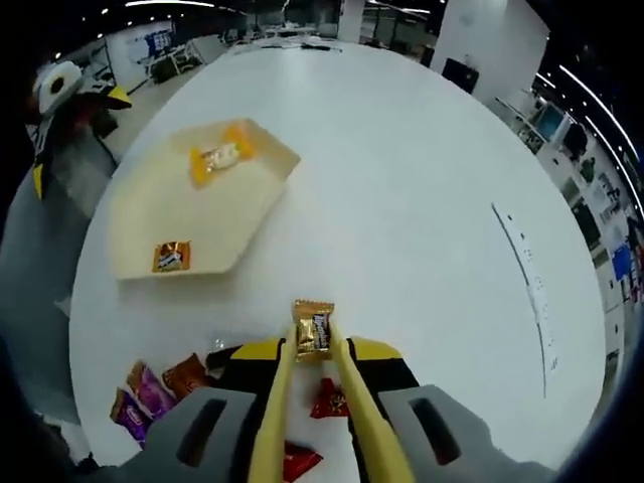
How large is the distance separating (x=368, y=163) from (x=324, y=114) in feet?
0.441

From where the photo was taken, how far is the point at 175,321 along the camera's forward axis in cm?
13.4

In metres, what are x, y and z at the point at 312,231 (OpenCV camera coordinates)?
(-0.005, -0.012, 0.182)

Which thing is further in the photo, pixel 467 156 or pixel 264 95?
pixel 264 95

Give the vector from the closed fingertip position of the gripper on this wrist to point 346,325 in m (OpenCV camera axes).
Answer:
(0.010, 0.002, 0.018)

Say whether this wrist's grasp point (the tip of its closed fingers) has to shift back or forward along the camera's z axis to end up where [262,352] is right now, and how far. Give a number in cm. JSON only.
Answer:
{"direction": "back", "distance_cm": 4.3}

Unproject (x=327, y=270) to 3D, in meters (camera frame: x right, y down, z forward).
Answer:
(0.008, 0.019, 0.166)

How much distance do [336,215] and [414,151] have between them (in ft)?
0.569

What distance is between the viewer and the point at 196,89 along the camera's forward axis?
38.2cm

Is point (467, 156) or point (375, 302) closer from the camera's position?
point (375, 302)

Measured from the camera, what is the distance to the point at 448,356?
0.436 ft

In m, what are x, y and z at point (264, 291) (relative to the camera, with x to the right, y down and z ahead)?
(-0.040, 0.034, 0.153)

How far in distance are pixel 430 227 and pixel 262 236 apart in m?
0.161

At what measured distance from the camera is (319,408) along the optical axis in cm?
10.7

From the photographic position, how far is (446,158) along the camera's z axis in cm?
26.3

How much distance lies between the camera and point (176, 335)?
0.423 feet

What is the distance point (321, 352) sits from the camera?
115 millimetres

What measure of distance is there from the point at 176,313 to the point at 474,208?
1.110 feet

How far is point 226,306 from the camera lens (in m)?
0.145

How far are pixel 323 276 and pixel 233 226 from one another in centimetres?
8.7

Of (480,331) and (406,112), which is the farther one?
(406,112)

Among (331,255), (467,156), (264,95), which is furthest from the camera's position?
(264,95)

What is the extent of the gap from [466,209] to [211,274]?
0.282 meters

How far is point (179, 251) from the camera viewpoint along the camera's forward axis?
0.147 metres

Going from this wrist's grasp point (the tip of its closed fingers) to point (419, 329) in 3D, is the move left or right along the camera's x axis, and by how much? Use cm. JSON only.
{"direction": "right", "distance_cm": 6.8}

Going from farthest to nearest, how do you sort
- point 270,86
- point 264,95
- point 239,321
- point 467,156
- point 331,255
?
point 270,86
point 264,95
point 467,156
point 331,255
point 239,321

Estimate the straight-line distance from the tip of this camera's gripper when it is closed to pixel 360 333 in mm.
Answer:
26
